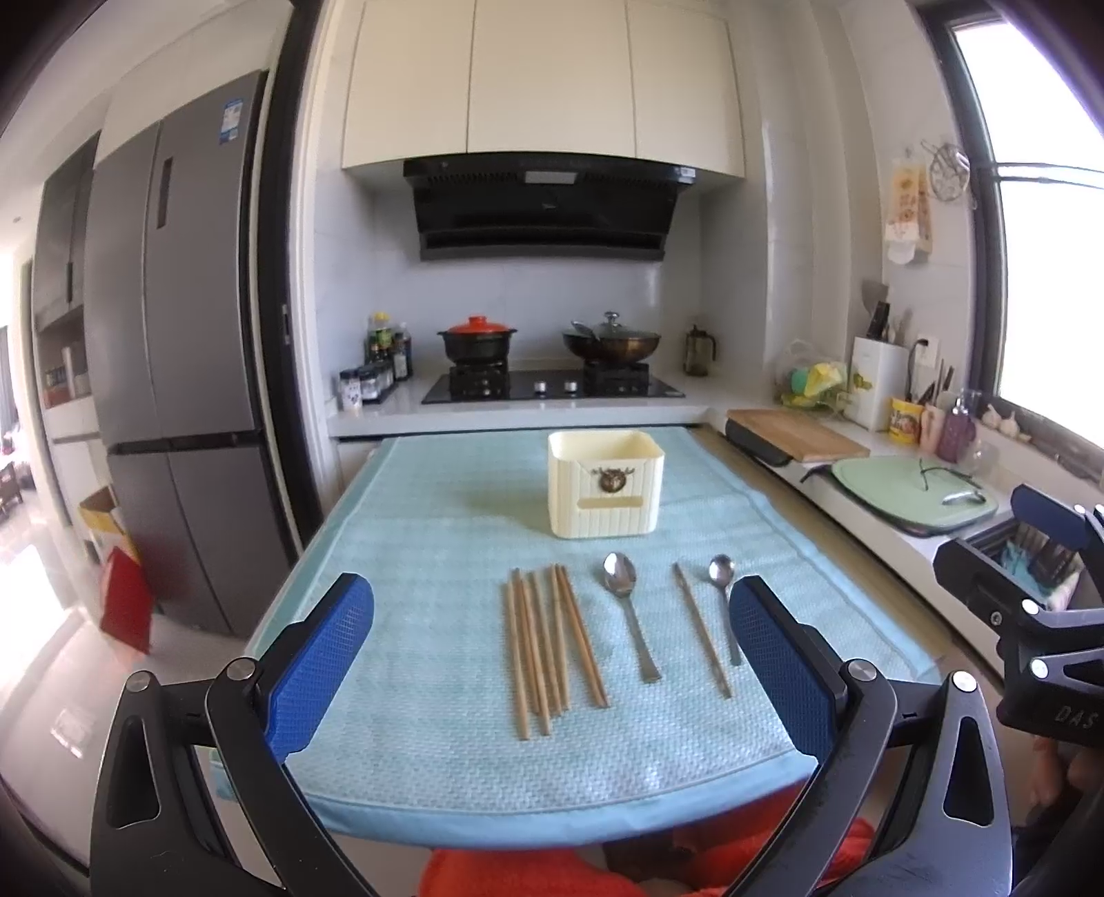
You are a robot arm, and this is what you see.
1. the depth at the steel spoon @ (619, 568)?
Roughly 20.0in.
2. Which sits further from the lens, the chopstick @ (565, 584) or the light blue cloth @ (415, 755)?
The chopstick.
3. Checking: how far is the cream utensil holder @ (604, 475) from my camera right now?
Roughly 22.5in.
